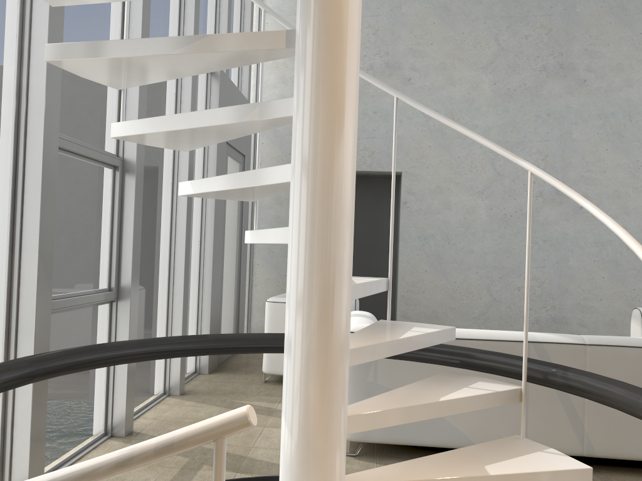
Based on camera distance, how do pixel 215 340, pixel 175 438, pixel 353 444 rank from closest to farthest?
1. pixel 175 438
2. pixel 215 340
3. pixel 353 444

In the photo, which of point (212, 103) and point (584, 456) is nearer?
point (584, 456)

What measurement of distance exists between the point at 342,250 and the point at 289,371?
15.3 inches

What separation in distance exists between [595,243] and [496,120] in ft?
6.06

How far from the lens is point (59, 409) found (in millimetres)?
2720

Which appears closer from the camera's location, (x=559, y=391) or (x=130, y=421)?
(x=559, y=391)

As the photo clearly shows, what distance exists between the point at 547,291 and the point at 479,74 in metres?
2.70

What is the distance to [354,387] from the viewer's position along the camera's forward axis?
9.90ft

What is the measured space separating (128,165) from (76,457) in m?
1.61

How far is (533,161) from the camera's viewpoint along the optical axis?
21.6 ft

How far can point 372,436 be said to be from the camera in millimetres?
2994

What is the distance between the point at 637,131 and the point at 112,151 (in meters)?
5.95

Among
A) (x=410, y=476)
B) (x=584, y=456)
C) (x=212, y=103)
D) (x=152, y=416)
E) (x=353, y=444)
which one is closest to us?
(x=410, y=476)

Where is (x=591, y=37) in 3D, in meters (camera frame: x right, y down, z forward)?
(3.19, -2.40, 6.55)

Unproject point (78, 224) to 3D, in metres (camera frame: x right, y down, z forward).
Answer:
(-1.24, -0.08, 2.84)

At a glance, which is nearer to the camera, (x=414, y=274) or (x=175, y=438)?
(x=175, y=438)

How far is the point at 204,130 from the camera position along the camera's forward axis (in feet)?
6.61

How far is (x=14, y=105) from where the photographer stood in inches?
90.7

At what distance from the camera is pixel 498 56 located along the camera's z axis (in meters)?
6.65

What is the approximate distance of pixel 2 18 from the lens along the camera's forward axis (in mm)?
2216

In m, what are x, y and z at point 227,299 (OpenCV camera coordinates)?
(-0.93, 0.59, 5.53)

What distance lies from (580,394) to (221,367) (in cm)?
366

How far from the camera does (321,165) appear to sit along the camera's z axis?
1.61 metres
